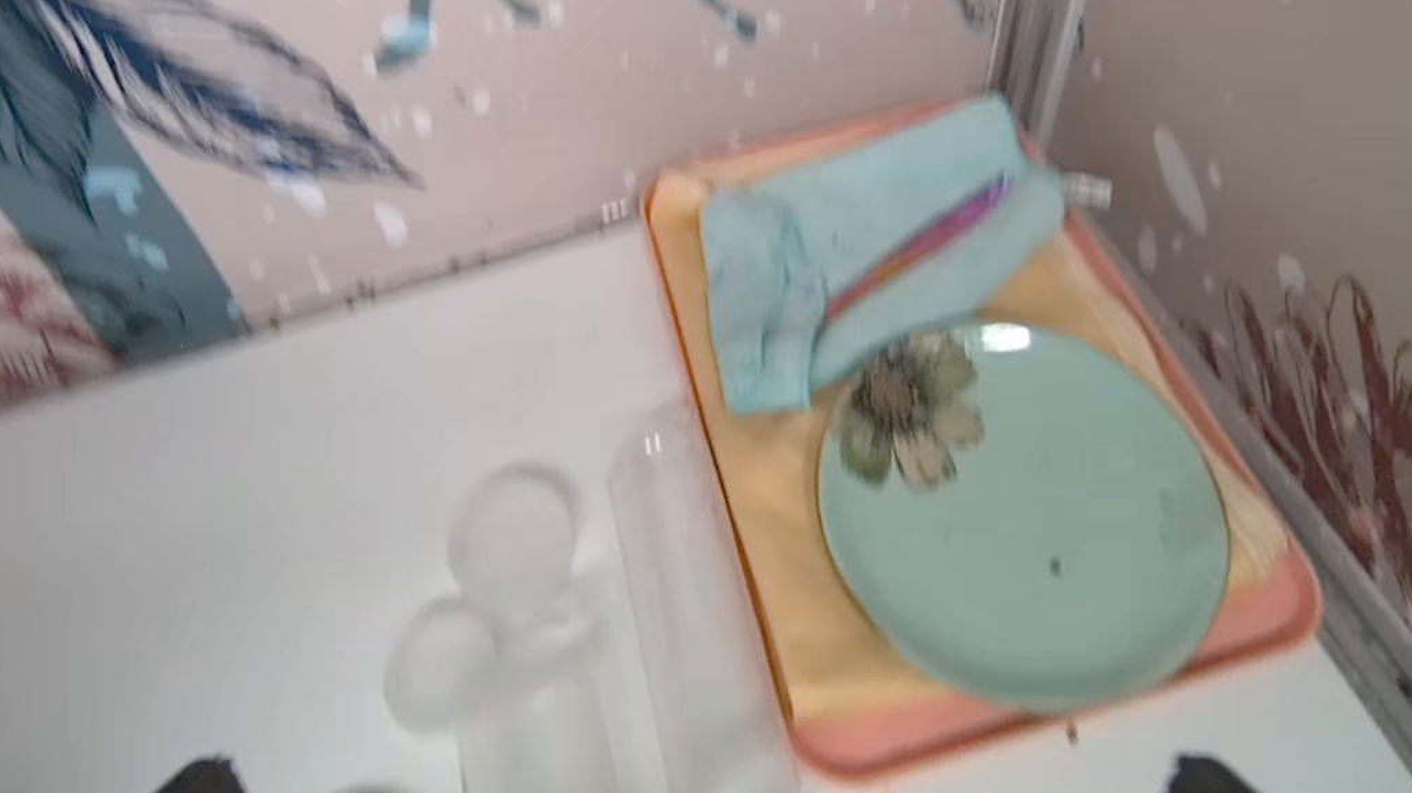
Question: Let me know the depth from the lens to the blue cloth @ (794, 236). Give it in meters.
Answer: 0.587 m

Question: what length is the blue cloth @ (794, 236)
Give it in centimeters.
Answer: 23.7 cm

